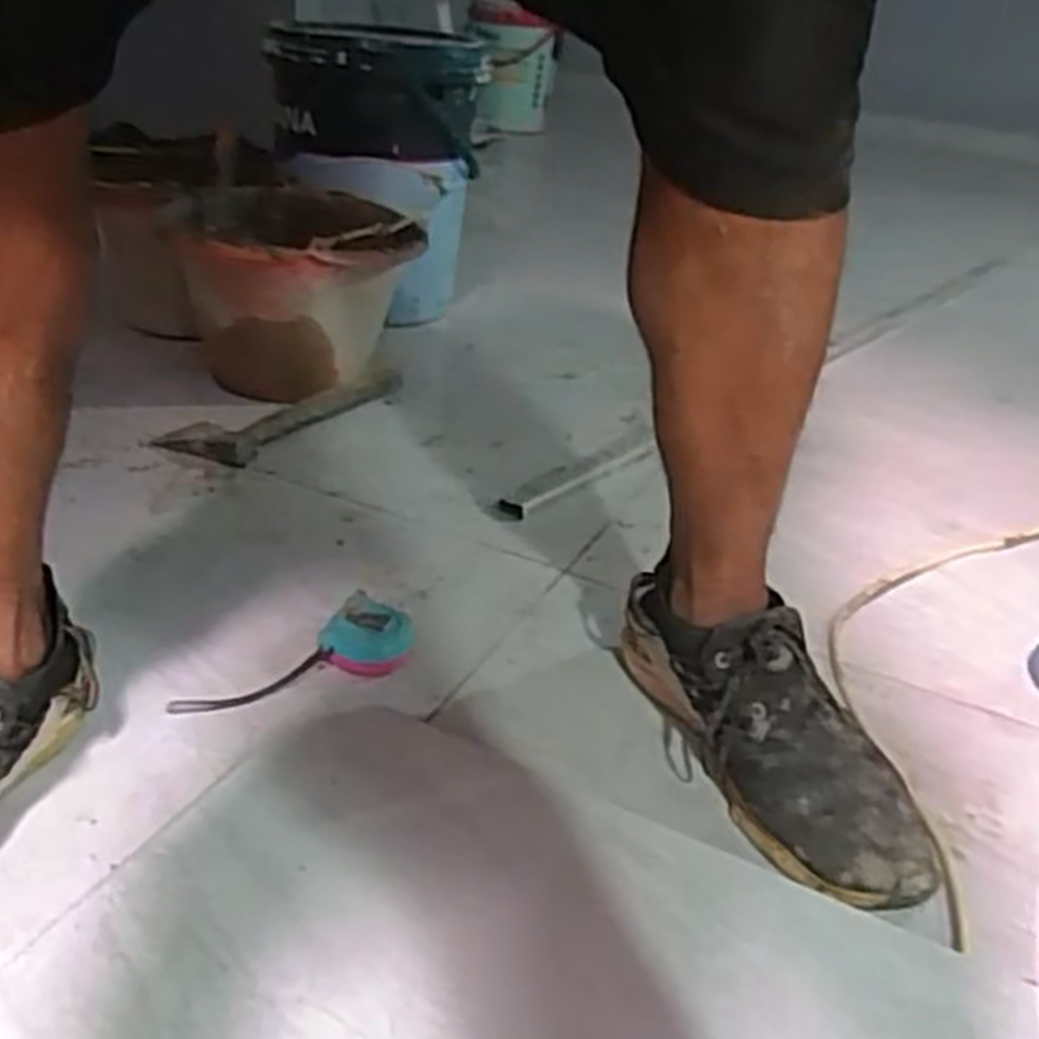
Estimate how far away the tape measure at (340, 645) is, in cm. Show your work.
Opposite edges: (177, 716), (375, 599)
Real size ≈ 16.9 cm
Size in the image = √((375 − 177)² + (716 − 599)²) = 230 px
Focal length ≈ 1100 px
Distance from the camera = focal length × real size / size in the image = 1100 × 16.9 / 230 = 80.8 cm
